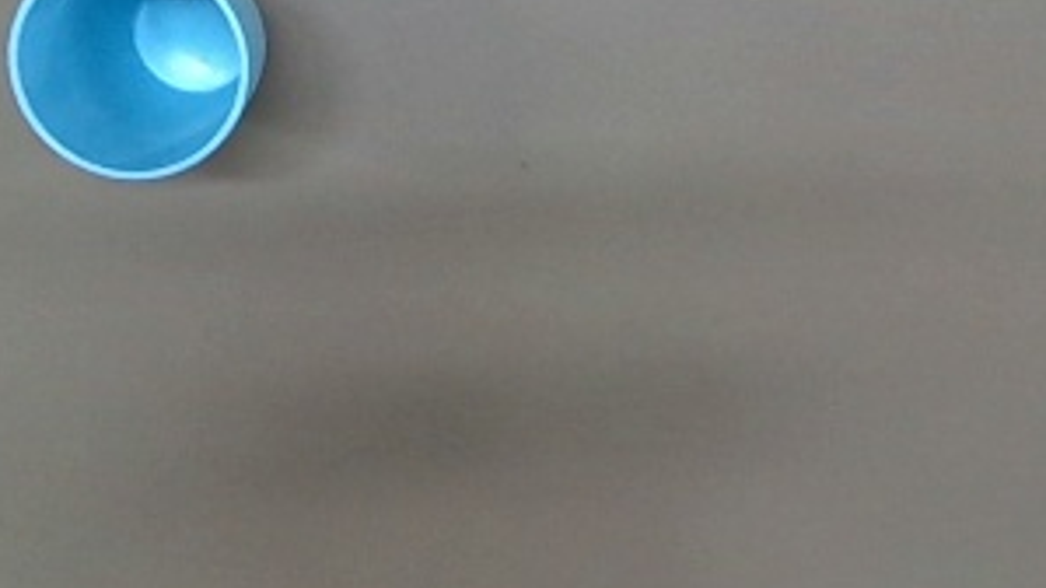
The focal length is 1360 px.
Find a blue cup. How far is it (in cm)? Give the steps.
Location: (131, 61)
Opposite edges: (23, 7), (239, 115)
Apparent size = sqrt((239 - 23)**2 + (115 - 7)**2) = 241 px
Real size ~ 9.3 cm
Depth = focal length * real size / apparent size = 1360 * 9.3 / 241 = 52.5 cm
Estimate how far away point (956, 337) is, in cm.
60.9
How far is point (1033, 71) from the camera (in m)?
0.58
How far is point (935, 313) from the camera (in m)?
0.60
